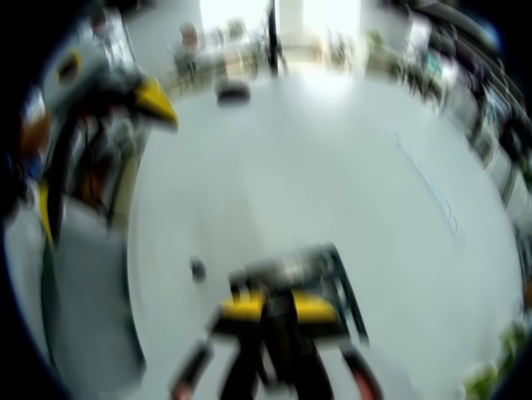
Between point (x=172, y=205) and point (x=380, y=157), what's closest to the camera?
point (x=172, y=205)

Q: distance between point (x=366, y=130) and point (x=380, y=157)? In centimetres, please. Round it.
9

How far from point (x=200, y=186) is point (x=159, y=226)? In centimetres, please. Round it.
9

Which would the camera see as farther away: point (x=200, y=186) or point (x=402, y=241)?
point (x=200, y=186)

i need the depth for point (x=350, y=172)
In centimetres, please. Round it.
27

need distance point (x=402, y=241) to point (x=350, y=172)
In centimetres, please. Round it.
14

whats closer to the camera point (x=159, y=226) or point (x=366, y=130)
point (x=159, y=226)

